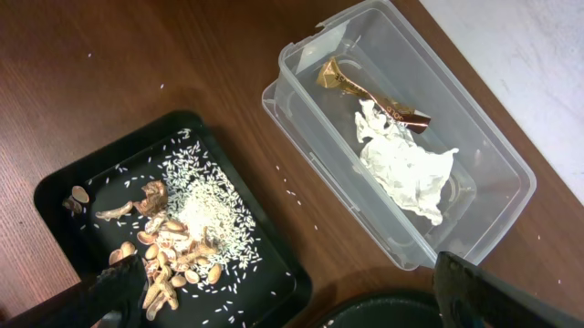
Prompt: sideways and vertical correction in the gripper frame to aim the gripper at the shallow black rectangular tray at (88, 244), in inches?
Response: left by 8.9 in; down by 5.9 in

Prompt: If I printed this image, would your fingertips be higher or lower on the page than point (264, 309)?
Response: higher

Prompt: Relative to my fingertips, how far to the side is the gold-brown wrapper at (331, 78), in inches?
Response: right by 2.2 in

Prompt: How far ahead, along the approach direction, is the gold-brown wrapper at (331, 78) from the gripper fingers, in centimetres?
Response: 36.5 cm

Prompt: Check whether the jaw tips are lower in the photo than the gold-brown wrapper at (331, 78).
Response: yes

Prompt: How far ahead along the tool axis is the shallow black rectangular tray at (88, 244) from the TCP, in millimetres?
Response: 182 mm

